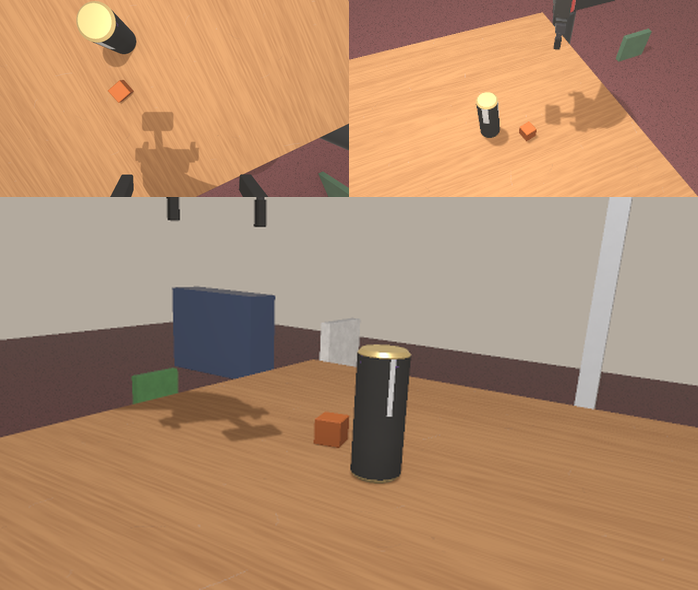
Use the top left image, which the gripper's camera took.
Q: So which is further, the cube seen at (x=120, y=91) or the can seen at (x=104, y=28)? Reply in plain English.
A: Seen from the camera, of the cube seen at (x=120, y=91) and the can seen at (x=104, y=28) the further one is the cube.
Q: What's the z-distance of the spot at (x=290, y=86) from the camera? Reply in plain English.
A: From the viewpoint of this photo, the spot at (x=290, y=86) is 371 mm away.
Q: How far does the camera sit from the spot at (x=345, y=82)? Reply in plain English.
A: The scene depth at the spot at (x=345, y=82) is 370 mm.
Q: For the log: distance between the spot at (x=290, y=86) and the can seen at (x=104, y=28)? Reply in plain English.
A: In the real scene, the spot at (x=290, y=86) and the can seen at (x=104, y=28) are separated by 381 mm, point to point.
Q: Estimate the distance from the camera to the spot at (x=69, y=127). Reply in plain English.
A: The distance between the camera and the spot at (x=69, y=127) comes out to 382 mm.
